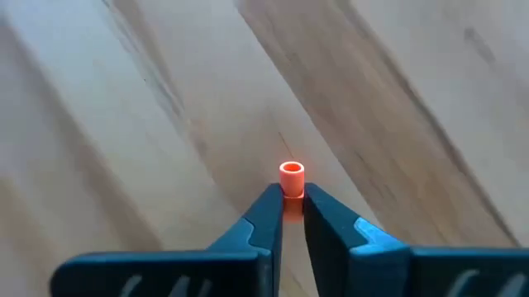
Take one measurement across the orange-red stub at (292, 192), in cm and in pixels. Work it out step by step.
True size ≈ 2.5 cm
Opposite edges: (291, 161), (294, 222)
Size in the image = √((294 - 291)² + (222 - 161)²) = 61 px
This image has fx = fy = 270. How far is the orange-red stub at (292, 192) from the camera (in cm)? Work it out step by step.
Distance from the camera = focal length · true size / size in the image = 270 · 2.5 / 61 = 11.1 cm
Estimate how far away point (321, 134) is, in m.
0.115
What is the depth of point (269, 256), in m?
0.056
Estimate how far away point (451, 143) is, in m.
0.112
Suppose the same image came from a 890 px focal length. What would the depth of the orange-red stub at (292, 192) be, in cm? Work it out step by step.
Distance from the camera = focal length · true size / size in the image = 890 · 2.5 / 61 = 36.5 cm
